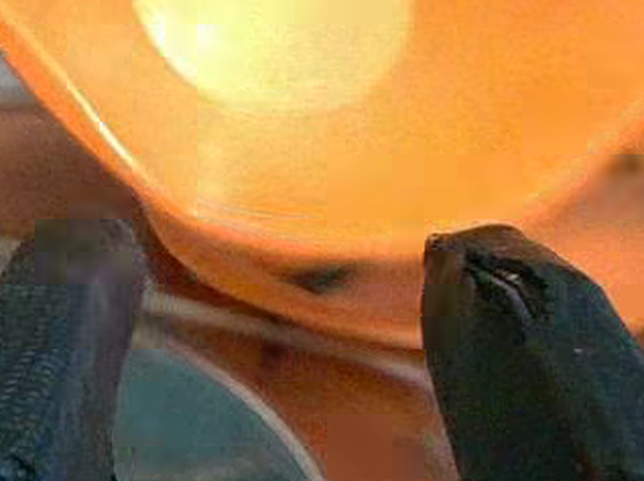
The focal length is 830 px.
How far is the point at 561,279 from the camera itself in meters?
0.087

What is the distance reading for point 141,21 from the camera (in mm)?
240

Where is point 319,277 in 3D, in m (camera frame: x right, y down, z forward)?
(-0.001, 0.012, 0.268)

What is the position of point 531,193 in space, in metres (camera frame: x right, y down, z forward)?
(0.051, -0.012, 0.213)

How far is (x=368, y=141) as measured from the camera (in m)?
0.244

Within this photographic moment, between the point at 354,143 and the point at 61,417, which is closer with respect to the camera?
the point at 61,417

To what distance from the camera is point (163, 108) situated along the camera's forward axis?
0.221 meters

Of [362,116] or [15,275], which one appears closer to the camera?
[15,275]

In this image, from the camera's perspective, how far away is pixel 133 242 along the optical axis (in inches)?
3.84

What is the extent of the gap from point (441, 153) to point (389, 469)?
87 millimetres

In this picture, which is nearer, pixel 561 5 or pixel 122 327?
pixel 122 327

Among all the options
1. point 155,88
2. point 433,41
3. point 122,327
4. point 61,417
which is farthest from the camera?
point 433,41

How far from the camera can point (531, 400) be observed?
0.248 feet

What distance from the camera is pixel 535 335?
0.078 m

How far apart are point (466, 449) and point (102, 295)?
1.61 inches

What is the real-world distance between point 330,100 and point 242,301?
6.9cm

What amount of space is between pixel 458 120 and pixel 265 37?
0.212 feet

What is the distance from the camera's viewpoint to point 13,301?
0.073 meters

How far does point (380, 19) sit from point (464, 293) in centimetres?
19.6

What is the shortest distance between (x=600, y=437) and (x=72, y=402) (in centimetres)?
4.2

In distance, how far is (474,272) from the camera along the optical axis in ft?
0.299

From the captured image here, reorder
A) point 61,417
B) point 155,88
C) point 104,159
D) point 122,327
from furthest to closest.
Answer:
point 155,88, point 104,159, point 122,327, point 61,417

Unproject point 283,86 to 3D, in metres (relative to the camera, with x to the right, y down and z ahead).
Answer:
(-0.012, -0.048, 0.254)
